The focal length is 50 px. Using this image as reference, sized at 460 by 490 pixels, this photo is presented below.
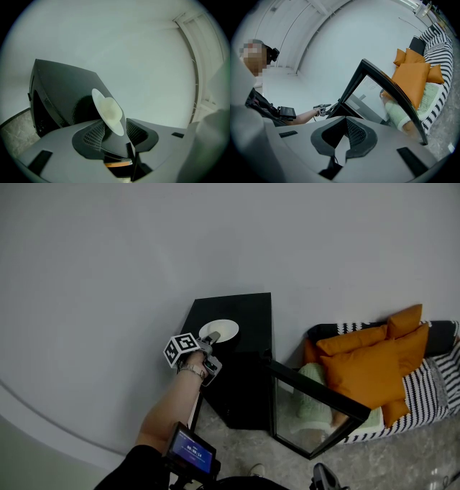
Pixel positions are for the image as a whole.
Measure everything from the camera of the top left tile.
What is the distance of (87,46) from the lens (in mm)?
375

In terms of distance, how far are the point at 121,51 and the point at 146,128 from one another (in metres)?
0.606

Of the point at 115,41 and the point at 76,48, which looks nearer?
the point at 76,48

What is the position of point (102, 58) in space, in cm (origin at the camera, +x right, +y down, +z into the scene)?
(-13.0, -31.6, 45.9)

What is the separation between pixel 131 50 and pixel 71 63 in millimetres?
623

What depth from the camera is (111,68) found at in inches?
19.71

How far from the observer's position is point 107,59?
1.539 feet

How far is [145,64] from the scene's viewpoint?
19.80 inches

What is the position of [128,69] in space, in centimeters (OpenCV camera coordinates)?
(12.8, -22.1, 51.0)

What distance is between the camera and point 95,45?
15.28 inches

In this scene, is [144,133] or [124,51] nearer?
[144,133]

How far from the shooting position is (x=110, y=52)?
451mm

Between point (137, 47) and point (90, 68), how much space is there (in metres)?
0.532

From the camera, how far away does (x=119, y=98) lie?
57.3cm

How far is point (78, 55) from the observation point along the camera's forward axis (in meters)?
0.394

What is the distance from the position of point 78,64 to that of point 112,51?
1.174ft

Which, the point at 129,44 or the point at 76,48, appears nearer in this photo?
the point at 76,48

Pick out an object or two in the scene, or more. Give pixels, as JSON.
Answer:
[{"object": "plate", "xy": [107, 110]}]
